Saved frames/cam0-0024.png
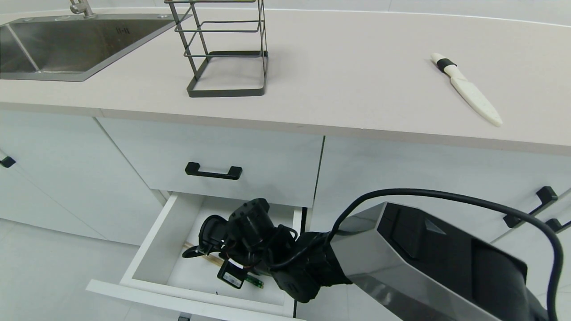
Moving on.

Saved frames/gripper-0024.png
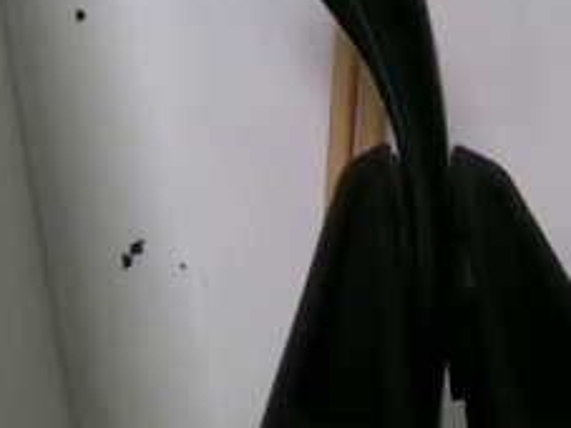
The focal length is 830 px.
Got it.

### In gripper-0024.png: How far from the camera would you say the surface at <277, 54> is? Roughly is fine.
22cm

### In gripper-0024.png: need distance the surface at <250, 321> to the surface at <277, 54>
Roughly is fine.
7cm

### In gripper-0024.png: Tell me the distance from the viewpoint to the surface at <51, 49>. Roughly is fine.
22cm

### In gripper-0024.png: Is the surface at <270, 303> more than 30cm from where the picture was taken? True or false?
False

